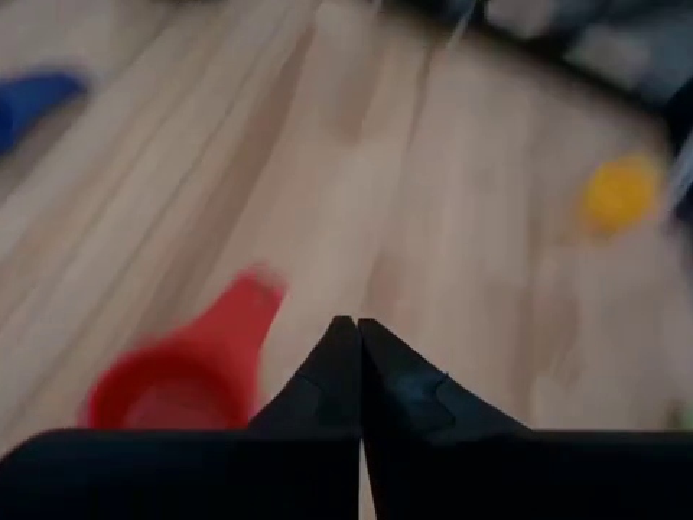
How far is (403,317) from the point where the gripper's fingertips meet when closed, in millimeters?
249

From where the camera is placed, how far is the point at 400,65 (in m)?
0.537

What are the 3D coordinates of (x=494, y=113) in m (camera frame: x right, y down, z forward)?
(0.170, -0.169, 0.549)

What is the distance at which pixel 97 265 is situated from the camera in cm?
29.3

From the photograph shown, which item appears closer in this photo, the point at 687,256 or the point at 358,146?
the point at 358,146

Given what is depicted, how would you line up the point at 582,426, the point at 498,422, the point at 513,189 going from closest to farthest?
1. the point at 498,422
2. the point at 582,426
3. the point at 513,189

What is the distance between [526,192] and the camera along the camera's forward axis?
0.488 m

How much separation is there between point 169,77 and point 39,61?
10.1 centimetres

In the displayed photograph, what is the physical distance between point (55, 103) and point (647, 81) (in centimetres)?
72.4

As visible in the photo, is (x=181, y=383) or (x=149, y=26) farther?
(x=149, y=26)

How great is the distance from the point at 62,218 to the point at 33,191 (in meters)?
0.030

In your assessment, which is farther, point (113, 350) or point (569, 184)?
point (569, 184)

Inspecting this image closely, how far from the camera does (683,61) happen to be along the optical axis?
2.081 ft

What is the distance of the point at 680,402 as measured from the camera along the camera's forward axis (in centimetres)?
40.6

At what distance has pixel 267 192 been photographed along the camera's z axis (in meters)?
0.372

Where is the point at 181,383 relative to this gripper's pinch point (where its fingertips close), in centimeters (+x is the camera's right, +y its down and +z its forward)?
(-9.0, 4.4, 12.6)

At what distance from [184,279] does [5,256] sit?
0.355ft

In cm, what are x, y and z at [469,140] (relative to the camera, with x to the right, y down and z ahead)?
(13.0, -12.7, 50.5)

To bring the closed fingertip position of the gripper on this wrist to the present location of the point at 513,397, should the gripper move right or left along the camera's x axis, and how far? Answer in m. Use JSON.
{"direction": "right", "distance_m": 0.119}

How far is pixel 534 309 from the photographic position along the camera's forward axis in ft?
1.330

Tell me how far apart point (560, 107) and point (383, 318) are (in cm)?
43.0

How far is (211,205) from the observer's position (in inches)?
13.69

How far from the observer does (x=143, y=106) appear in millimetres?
376

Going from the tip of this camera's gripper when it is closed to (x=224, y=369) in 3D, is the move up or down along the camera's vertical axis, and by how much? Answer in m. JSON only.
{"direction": "down", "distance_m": 0.034}

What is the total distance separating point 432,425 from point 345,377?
0.057 feet

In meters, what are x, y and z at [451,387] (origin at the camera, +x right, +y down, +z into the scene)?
(0.016, 0.020, 0.073)

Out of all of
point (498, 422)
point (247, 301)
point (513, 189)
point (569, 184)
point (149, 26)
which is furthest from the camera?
point (569, 184)
